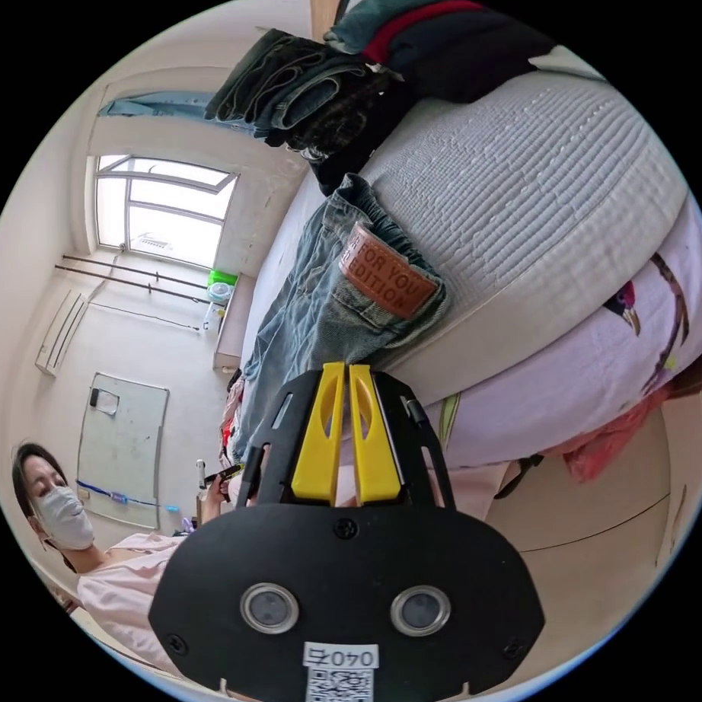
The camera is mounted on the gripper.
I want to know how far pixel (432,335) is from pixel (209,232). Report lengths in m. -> 3.01 meters.
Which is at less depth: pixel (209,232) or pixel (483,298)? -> Pixel (483,298).
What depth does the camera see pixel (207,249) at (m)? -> 2.27 meters.
